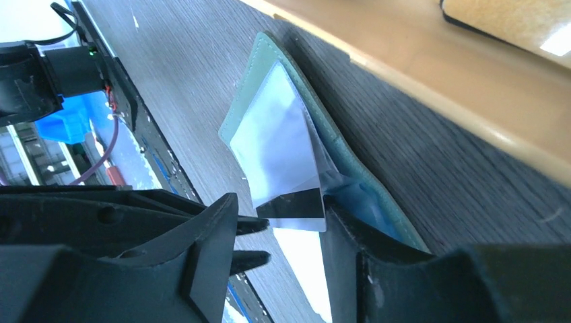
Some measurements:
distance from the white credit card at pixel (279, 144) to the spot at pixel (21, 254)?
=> around 119 millimeters
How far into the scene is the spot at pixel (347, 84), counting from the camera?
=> around 117 millimeters
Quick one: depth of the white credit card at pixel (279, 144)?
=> around 147 millimeters
